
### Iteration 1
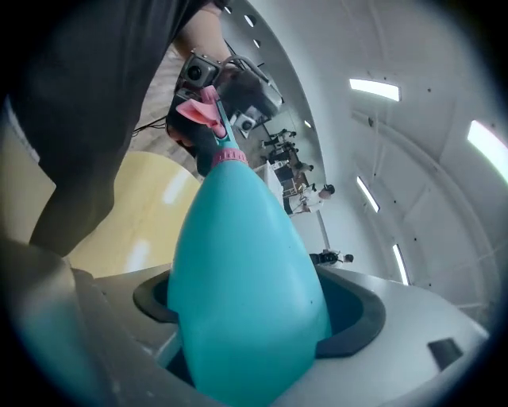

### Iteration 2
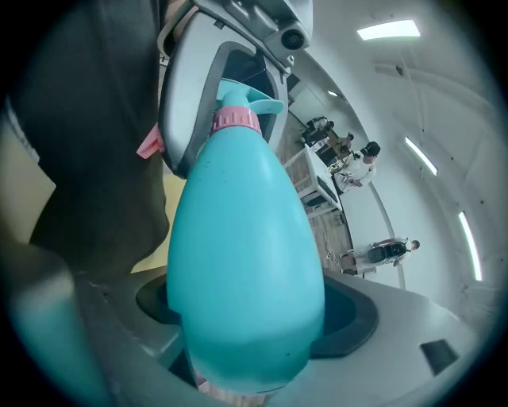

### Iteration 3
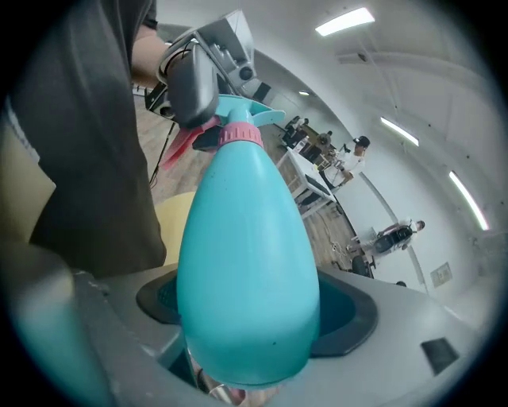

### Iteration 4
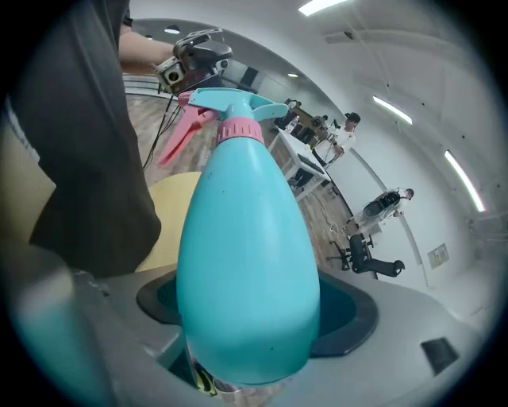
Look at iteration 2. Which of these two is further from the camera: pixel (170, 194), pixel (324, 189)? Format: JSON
{"estimate": "pixel (324, 189)"}
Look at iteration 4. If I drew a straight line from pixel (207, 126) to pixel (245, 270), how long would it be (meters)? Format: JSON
{"estimate_m": 3.18}
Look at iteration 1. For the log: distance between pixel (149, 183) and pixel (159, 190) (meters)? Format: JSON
{"estimate_m": 0.05}
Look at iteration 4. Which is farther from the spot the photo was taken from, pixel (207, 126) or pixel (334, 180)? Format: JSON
{"estimate": "pixel (334, 180)"}
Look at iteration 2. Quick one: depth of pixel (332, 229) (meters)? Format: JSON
{"estimate_m": 3.14}
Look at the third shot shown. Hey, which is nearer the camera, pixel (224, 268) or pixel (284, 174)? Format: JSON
{"estimate": "pixel (224, 268)"}
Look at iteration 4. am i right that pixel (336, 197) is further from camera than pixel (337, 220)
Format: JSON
{"estimate": true}
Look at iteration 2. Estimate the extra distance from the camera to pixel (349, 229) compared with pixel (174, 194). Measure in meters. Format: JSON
{"estimate_m": 3.46}
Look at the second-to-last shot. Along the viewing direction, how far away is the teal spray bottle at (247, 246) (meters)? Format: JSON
{"estimate_m": 0.05}
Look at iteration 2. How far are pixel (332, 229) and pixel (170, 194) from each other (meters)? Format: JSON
{"estimate_m": 3.91}
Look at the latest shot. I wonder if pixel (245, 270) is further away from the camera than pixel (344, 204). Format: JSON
{"estimate": false}
